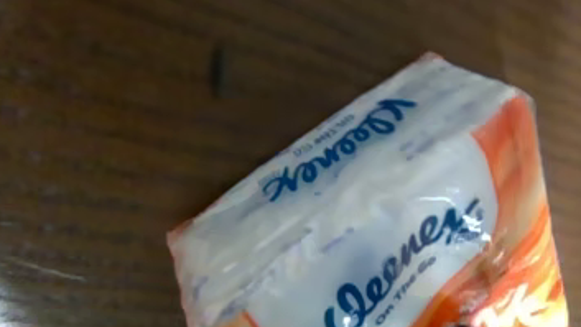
What is the depth value of the spot at pixel (260, 308) in cm?
About 7 cm from the camera.

How far is the spot at pixel (176, 201) from where the picture was taken in cm?
8 cm or so.

Say how far the spot at pixel (463, 271) is from the spot at pixel (348, 217). (in cm)
About 2 cm apart.

What's the camera's distance to the spot at pixel (33, 326) in cm?
8 cm.

How far back from the lens is the spot at pixel (343, 68) in cm?
About 8 cm.

What's the length of the vector from the spot at pixel (343, 68) to the spot at pixel (260, 308) in cm?
Looks like 4 cm.

how far is it the spot at pixel (262, 51) to the spot at pixel (33, 326)
(in cm)
5 cm

